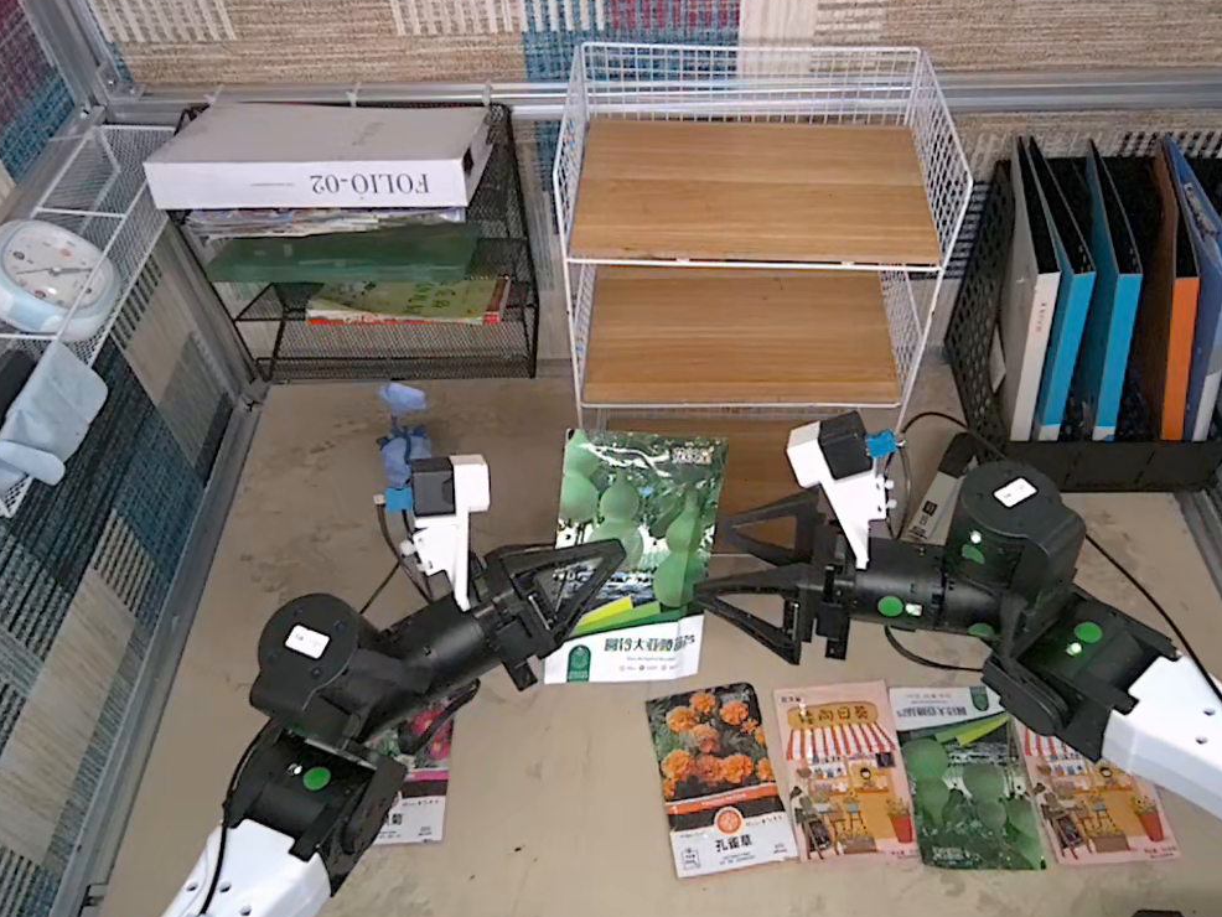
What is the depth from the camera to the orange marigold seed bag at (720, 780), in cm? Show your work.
Edges: (661, 793), (780, 768)
True size ≈ 11.5 cm
Size in pixels = √((780 - 661)² + (793 - 768)²) = 122 px
Focal length ≈ 940 px
Distance from the camera = focal length × true size / size in pixels = 940 × 11.5 / 122 = 88.6 cm
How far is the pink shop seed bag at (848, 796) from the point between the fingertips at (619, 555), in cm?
40.4
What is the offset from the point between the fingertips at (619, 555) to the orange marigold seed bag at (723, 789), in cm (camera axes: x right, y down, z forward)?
8.6, 24.5, 24.6
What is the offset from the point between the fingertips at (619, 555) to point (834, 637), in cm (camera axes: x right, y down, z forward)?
13.8, 4.7, -4.2
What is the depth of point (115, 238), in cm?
80.9
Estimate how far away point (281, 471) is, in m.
1.139
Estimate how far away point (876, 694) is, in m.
0.947
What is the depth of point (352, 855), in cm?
56.0
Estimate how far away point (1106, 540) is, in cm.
106.1
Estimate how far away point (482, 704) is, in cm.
94.1
